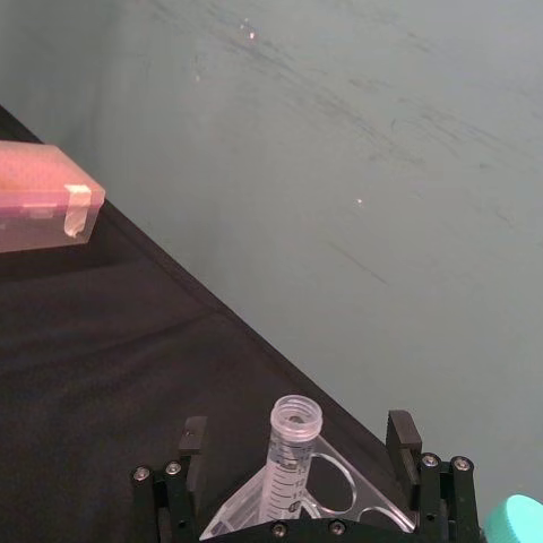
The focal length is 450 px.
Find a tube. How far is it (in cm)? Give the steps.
Location: (289, 468)
Edges: (267, 457), (311, 463)
Span in the image = sqrt((311 - 267)**2 + (463 - 457)**2) = 44 px
True span ~ 1.6 cm
Depth = focal length * true span / span in the image = 450 * 1.6 / 44 = 16.4 cm
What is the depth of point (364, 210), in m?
0.691
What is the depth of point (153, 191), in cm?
91.6
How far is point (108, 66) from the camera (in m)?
0.915
